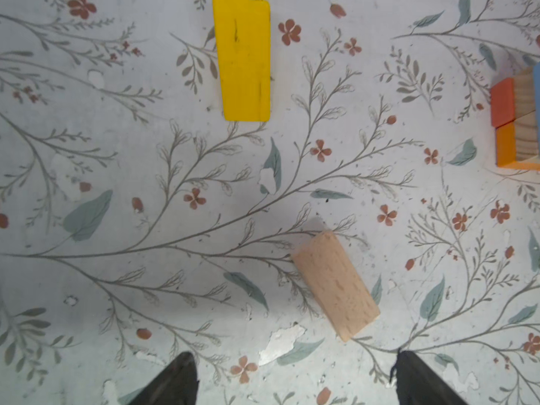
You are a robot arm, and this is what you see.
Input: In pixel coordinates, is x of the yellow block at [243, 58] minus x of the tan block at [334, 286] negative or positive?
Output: negative
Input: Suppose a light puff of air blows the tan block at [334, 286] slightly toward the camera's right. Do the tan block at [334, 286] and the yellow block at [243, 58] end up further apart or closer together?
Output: further apart
